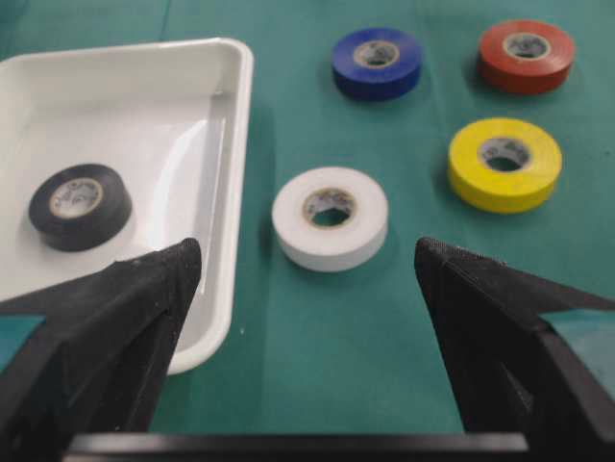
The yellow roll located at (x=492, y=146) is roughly 7.2 cm across.
